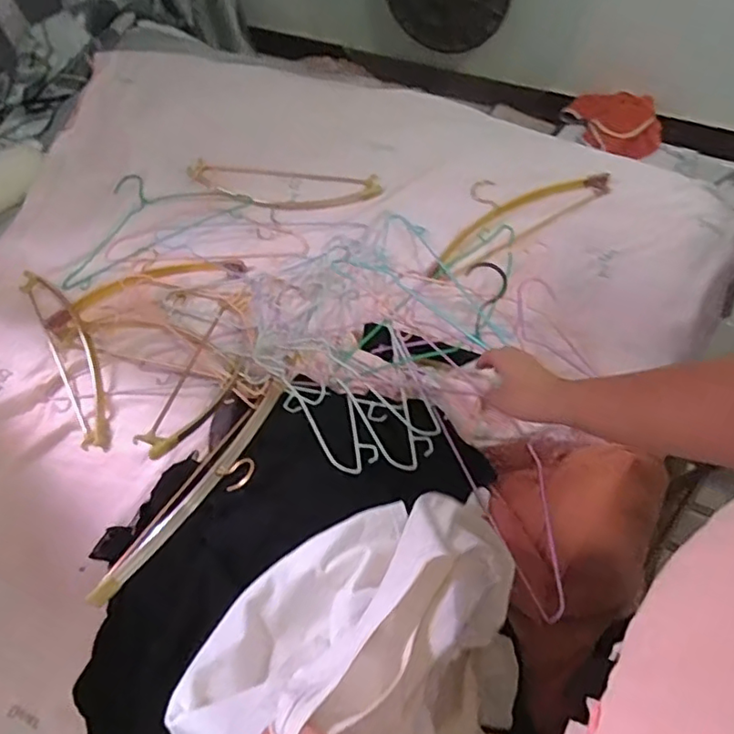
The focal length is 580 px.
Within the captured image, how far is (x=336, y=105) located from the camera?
111.6 centimetres

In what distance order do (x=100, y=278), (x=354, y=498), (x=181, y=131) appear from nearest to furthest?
(x=354, y=498), (x=100, y=278), (x=181, y=131)

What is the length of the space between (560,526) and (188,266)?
737mm

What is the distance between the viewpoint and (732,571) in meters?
0.25

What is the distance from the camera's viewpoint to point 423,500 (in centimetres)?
64.5

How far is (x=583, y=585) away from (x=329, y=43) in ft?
4.96

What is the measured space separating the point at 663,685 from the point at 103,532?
84.4 cm

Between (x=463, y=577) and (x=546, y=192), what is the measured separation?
0.70 metres

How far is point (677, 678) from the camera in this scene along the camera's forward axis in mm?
240

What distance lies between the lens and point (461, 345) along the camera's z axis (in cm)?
88.2

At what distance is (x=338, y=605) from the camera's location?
0.63 m

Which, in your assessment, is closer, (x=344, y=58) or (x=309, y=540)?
(x=309, y=540)

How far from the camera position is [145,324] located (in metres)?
1.00

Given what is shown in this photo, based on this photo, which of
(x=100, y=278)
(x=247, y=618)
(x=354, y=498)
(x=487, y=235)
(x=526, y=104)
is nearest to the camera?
(x=247, y=618)

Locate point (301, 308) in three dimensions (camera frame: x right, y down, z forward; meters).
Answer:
(-0.113, -0.102, 1.007)

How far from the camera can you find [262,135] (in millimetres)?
1143

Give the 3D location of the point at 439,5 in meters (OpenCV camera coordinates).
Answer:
(0.173, -0.865, 1.392)

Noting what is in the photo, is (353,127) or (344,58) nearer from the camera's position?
(353,127)

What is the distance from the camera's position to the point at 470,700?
632 mm

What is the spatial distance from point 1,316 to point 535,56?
4.347ft

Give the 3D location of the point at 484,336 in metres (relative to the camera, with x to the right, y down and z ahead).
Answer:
(0.170, -0.044, 0.847)

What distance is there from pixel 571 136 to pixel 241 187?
2.764 ft

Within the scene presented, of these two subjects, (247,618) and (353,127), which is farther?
(353,127)
